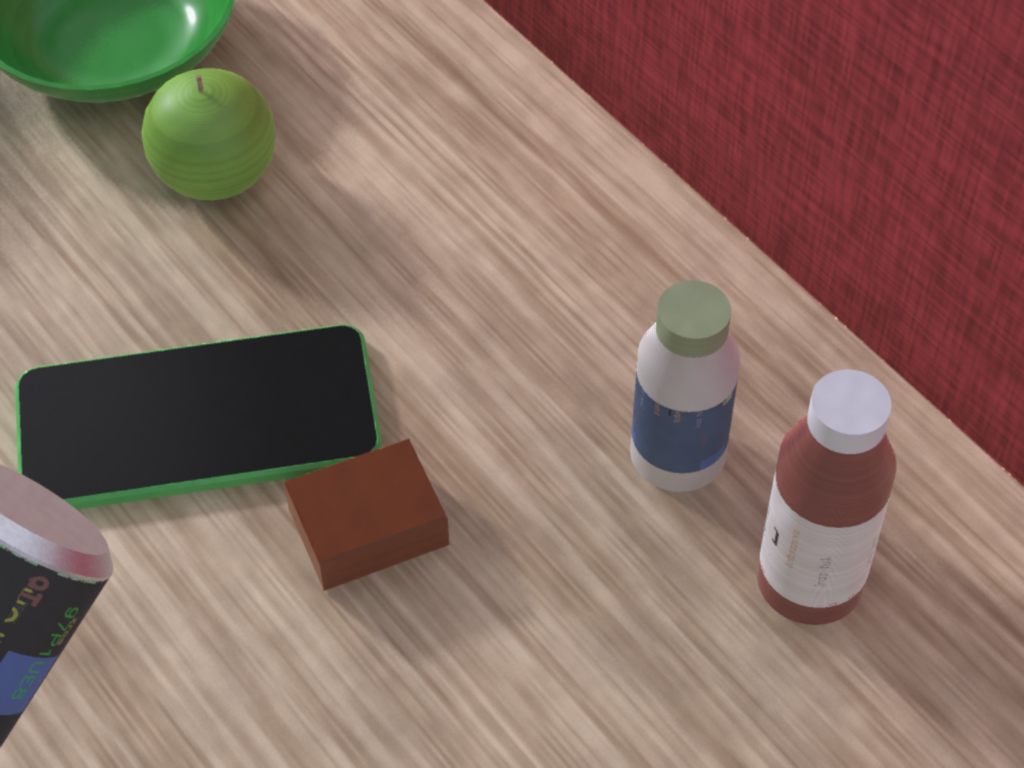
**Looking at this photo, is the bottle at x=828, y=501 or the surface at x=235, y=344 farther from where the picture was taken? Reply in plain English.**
The farther one is the surface at x=235, y=344.

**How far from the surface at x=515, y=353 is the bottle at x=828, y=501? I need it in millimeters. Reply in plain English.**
My estimate is 208 mm.

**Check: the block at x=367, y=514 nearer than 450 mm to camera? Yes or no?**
No

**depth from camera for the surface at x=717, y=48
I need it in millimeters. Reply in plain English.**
1255 mm.

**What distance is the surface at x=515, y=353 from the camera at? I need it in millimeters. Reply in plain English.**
Approximately 933 mm.

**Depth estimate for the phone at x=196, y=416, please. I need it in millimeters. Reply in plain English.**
I'd estimate 903 mm.

